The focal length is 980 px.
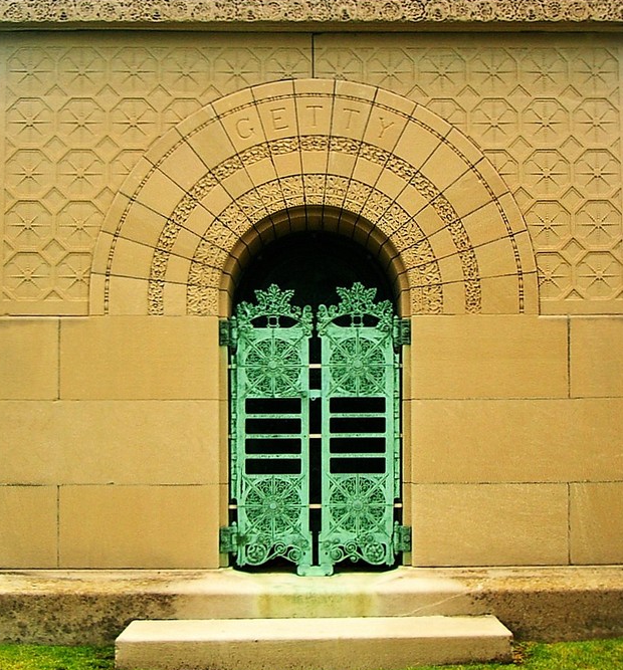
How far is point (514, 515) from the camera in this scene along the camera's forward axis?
26.1ft

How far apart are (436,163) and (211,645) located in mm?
4157

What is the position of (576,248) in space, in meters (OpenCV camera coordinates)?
(2.18, -0.71, 8.09)

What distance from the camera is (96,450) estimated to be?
7929 mm

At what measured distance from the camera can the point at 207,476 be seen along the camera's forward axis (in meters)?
7.92

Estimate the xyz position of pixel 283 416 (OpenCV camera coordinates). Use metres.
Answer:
(-0.23, 0.67, 8.14)

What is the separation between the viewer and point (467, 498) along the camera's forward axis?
7950 mm

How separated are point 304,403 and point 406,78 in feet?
9.29

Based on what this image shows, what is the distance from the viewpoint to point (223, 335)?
319 inches

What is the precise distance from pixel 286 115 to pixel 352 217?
1.01 m

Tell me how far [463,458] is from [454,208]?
205 centimetres

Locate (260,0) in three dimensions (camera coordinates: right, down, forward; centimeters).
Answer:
(-41, -274, 798)

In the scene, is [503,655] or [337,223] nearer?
[503,655]

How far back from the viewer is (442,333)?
802cm

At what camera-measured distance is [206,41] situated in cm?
816

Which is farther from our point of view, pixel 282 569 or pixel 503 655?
pixel 282 569

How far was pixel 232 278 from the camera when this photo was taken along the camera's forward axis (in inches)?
326

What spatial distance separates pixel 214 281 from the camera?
8053mm

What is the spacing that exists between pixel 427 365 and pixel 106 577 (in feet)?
10.0

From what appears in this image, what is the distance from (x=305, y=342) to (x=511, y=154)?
2.31m
